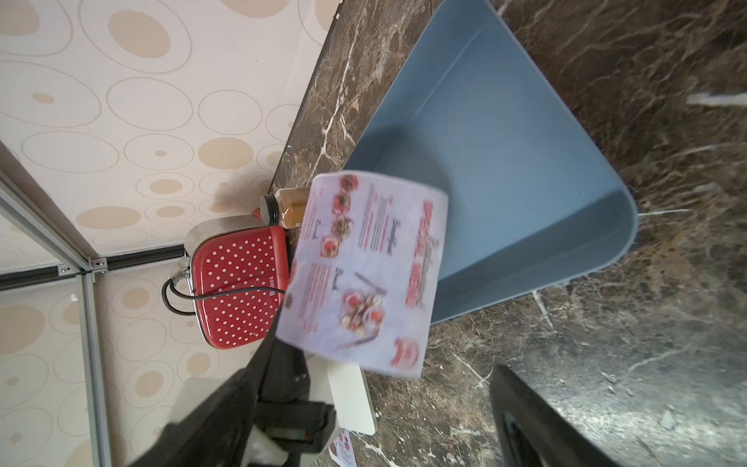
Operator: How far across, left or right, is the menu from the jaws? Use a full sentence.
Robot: The lateral shift required before the jaws line up with the menu is 0.007 m to the left.
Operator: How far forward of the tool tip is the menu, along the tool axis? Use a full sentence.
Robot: The approach-axis offset between the TCP and the menu is 0.107 m.
